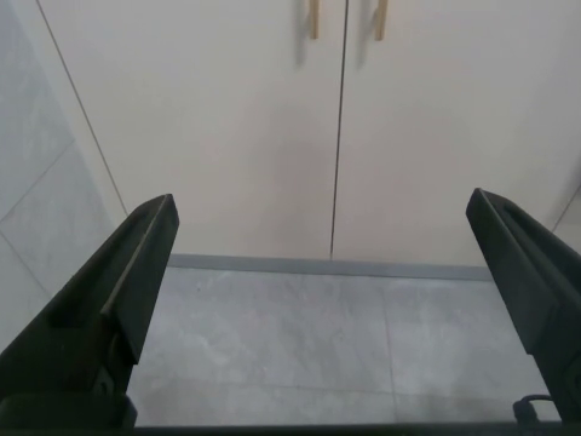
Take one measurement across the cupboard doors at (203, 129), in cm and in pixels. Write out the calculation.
Real size ≈ 37.7 cm
Endpoints: (93, 129), (337, 129)
Size in the image = 337 - 93 = 244 px
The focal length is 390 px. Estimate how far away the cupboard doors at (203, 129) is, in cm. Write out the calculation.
Distance from the camera = focal length · real size / size in the image = 390 · 37.7 / 244 = 60.3 cm
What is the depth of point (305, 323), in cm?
83.2
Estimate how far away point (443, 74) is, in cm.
52.0
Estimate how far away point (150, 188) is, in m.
0.691
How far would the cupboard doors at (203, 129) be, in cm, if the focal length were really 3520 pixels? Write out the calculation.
Distance from the camera = focal length · real size / size in the image = 3520 · 37.7 / 244 = 543.9 cm
